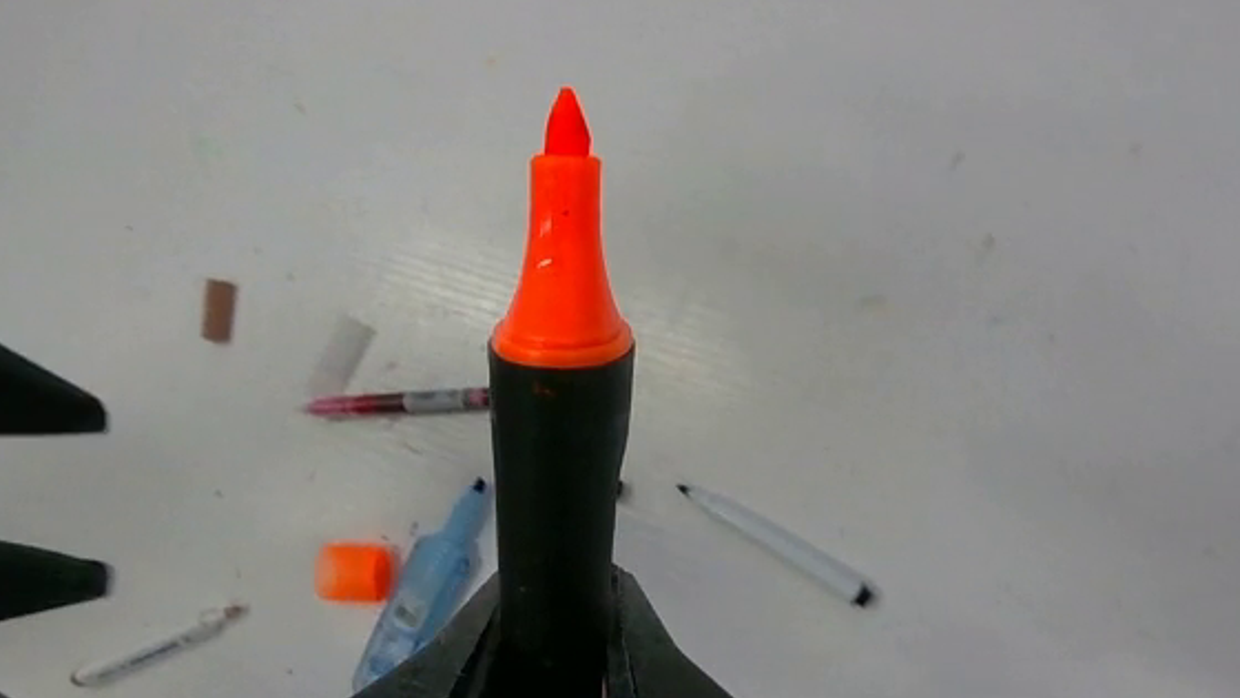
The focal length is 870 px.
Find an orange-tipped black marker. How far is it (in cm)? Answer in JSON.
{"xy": [559, 464], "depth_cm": 10.0}
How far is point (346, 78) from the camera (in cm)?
43.4
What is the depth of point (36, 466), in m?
0.49
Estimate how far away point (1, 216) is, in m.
0.51
